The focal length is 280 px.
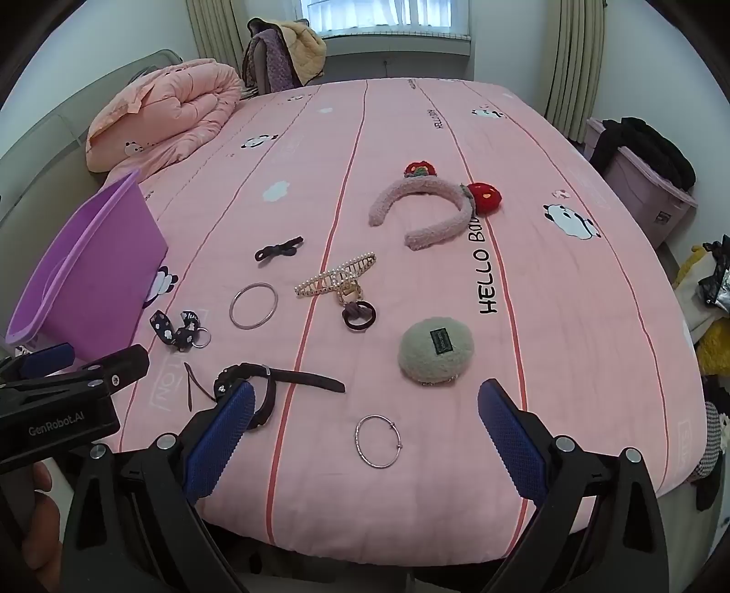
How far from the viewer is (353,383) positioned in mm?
286

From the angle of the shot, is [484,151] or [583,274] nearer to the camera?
[583,274]

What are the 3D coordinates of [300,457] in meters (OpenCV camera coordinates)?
(-0.065, 0.144, 0.245)

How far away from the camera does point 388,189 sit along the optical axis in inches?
17.07

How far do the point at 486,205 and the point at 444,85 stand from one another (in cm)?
108.1

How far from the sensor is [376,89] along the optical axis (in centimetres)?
98.1

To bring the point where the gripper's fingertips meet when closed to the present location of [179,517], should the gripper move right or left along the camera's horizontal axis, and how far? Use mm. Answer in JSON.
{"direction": "left", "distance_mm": 44}

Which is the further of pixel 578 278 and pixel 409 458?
pixel 578 278

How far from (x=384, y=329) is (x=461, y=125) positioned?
0.70 metres

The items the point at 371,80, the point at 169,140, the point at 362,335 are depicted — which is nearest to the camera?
the point at 362,335

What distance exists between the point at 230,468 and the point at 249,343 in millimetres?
155

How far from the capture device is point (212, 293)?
14.90 inches

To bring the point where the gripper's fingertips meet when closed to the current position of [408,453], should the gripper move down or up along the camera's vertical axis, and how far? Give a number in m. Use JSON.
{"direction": "down", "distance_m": 0.099}

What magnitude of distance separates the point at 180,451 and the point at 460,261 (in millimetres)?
370

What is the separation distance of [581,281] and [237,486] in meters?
0.51

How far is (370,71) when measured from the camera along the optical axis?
80.28 inches

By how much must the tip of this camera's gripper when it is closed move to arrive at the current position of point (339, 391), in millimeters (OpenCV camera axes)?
(-29, 47, 152)

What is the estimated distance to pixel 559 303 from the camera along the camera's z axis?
0.31 metres

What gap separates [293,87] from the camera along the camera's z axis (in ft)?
4.28

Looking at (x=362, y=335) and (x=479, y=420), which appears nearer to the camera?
(x=479, y=420)

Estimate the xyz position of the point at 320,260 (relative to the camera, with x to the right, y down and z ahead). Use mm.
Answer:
(-66, -72, 388)

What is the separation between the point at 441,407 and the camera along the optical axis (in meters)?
0.26

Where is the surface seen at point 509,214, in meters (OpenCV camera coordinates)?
(0.239, -0.163, 0.409)

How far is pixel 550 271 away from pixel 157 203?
0.96 m

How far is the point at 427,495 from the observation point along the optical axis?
0.22 metres

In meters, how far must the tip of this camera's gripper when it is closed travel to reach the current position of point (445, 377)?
0.15

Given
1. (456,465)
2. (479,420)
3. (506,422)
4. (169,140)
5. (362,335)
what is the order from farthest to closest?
(169,140) → (362,335) → (479,420) → (456,465) → (506,422)
